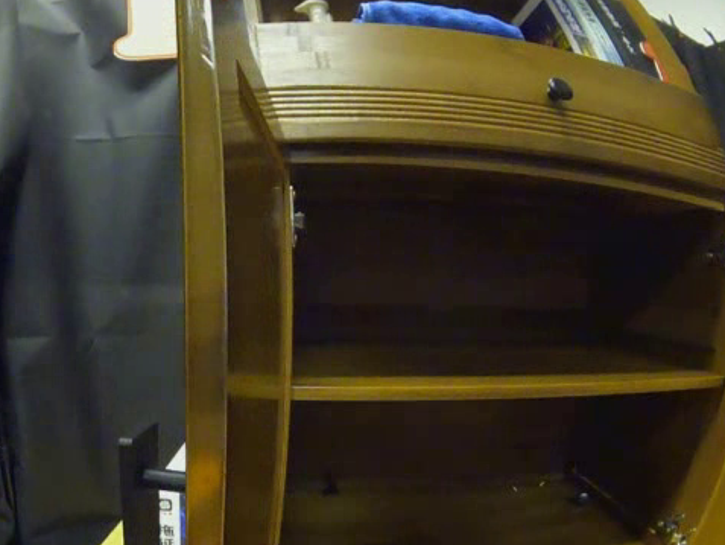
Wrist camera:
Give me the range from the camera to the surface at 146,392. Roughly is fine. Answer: 71 cm
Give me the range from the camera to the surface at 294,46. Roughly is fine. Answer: 41 cm
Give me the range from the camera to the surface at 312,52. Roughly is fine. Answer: 41 cm
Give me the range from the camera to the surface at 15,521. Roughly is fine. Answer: 51 cm
